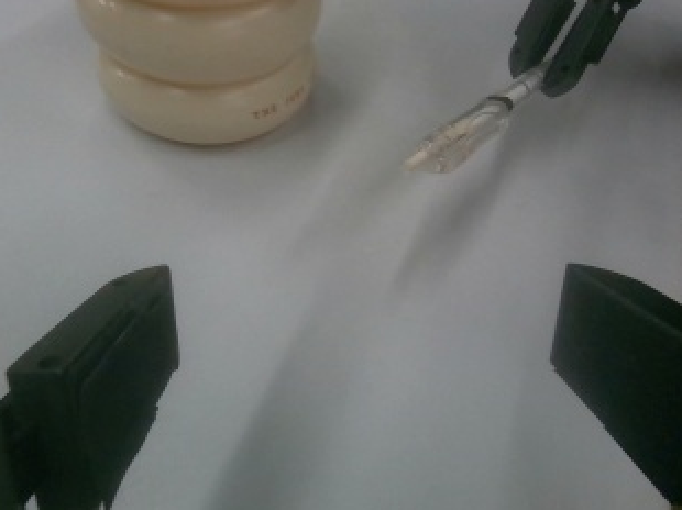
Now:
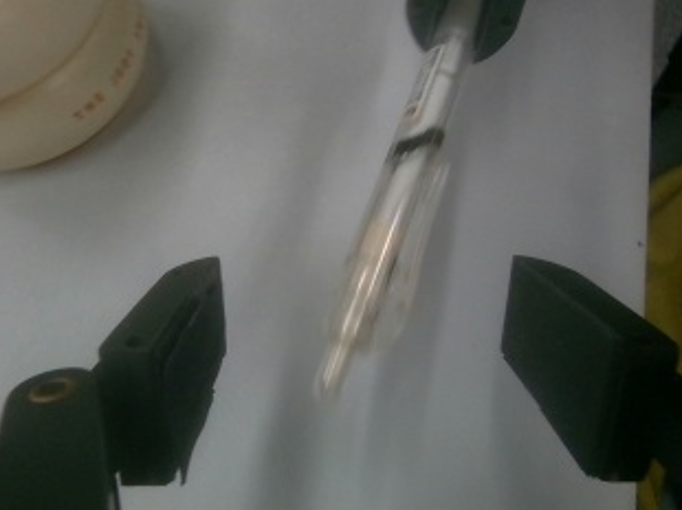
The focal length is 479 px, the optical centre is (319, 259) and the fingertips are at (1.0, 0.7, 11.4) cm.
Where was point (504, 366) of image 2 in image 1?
[556, 379]
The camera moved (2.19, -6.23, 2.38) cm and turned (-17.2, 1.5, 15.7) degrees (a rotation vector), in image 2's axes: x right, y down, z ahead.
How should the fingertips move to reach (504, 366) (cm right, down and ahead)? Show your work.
In image 1: (556, 379)
Lens distortion: small
Without the rotation = (556, 379) rotated by (17.2, -1.5, -15.7) degrees = (542, 169)
Parallax in y = 169 - 366 = -197 px
Pixels from centre = 169 - 259 = -90 px
Depth = (focal length * move down - pixels from centre * move ahead) / parallax = (479 * (-6.23) - (-90) * 2.38) / (-197) = (-2984.17 - (-214.2)) / (-197) = -2769.97 / (-197) = 14.1 cm
Right of the camera = (x - centre x) * depth / focal length = (504 - 319) * 14.1 / 479 = 5.4 cm
Down from the camera = (y - centre y) * depth / focal length = (366 - 259) * 14.1 / 479 = 3.1 cm
Offset = (right, down, depth) - fingertips = (5.4, 3.1, 14.1) - (1.0, 0.7, 11.4) = (4.4, 2.4, 2.7) cm
Would the fingertips close on that exact spot? no
